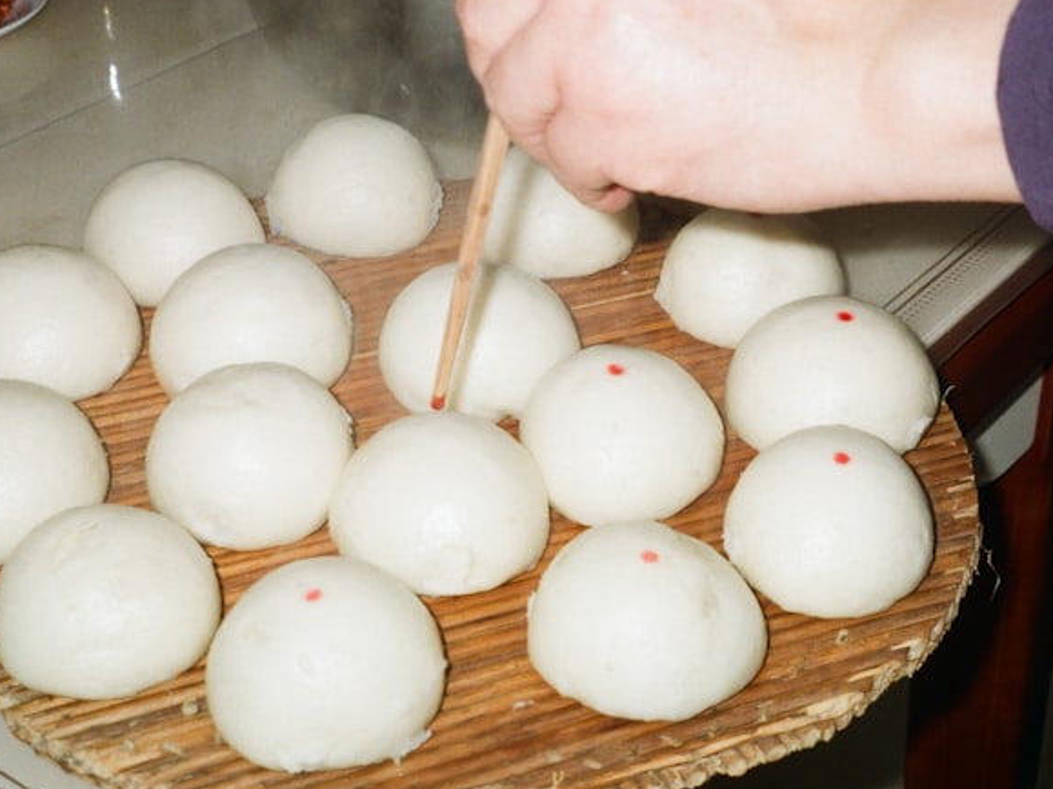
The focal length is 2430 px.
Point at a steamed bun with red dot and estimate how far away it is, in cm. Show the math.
Position in the image: (326, 668)
Edges: (208, 691), (441, 644)
Apparent size = sqrt((441 - 208)^2 + (691 - 644)^2) = 238 px
True size ≈ 7.8 cm
Distance = focal length * true size / apparent size = 2430 * 7.8 / 238 = 79.6 cm
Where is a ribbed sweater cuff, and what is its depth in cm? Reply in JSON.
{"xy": [1048, 100], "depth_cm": 75.0}
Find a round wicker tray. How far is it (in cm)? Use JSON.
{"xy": [491, 675], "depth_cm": 83.3}
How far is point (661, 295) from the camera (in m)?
1.00
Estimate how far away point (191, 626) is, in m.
0.83
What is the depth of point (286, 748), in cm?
78.7
